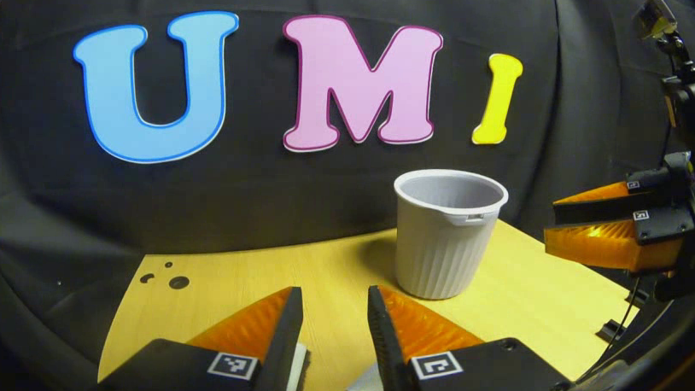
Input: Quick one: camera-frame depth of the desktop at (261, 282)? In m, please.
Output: 0.518 m.
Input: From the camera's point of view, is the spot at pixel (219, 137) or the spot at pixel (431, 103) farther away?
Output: The spot at pixel (431, 103).
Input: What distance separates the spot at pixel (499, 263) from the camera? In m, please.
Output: 0.585 m.
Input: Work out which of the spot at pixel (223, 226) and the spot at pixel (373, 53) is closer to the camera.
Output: The spot at pixel (373, 53).
